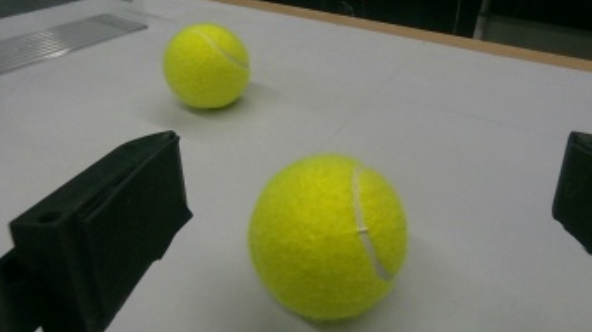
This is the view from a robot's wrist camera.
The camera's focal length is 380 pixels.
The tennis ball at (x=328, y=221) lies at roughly 13.1 centimetres from the camera.
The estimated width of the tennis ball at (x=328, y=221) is 6.0 centimetres.
